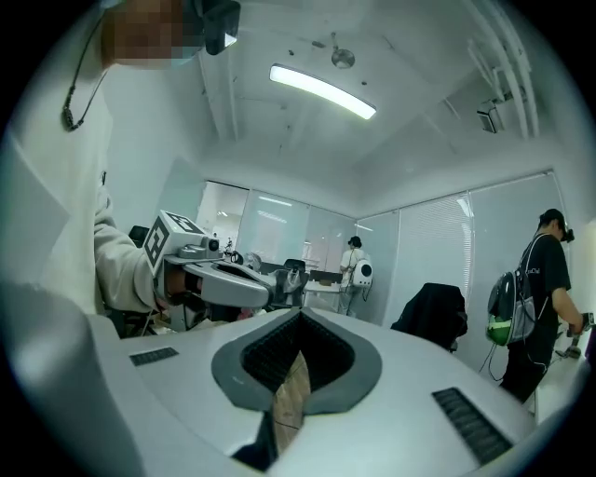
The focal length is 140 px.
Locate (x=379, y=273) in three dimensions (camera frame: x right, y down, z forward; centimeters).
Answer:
(149.2, 62.2, 243.3)

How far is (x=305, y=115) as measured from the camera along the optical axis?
2.158 m

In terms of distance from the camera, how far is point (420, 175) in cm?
186.0

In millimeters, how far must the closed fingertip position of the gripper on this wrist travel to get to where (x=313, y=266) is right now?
2968

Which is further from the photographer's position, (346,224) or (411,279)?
(346,224)

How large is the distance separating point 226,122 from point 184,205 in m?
2.035

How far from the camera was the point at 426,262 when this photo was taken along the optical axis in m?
1.640

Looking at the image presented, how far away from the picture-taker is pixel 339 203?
330.9 centimetres

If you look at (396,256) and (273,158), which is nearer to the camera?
(396,256)

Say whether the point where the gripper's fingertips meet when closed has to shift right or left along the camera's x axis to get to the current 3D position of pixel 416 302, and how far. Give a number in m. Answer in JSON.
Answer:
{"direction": "right", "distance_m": 0.951}

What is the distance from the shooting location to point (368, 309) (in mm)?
2413

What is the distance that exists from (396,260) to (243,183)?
333.3cm

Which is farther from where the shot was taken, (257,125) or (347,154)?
(347,154)

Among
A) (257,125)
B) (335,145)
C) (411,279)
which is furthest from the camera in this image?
(335,145)

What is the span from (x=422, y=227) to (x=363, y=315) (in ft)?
6.318

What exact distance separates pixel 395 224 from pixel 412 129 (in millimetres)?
1909

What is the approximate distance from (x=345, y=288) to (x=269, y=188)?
2.489 meters

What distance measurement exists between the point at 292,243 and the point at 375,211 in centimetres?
194.1

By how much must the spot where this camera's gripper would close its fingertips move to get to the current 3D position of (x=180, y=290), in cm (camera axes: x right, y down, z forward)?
(-15.8, 1.5, 4.7)

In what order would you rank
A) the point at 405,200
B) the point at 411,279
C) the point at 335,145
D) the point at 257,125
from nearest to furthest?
the point at 411,279
the point at 405,200
the point at 257,125
the point at 335,145

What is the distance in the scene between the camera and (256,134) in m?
2.777

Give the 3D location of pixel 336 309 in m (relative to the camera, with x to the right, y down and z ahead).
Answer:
(0.841, 1.612, 3.043)

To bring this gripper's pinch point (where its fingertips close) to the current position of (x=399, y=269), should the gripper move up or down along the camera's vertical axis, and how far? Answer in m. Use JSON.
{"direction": "down", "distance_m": 0.435}

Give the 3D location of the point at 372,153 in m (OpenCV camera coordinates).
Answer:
(1.729, -2.110, 2.884)

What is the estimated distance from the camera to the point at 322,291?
2.370 meters

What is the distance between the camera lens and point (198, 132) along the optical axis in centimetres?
222.3

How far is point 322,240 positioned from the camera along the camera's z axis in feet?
10.253
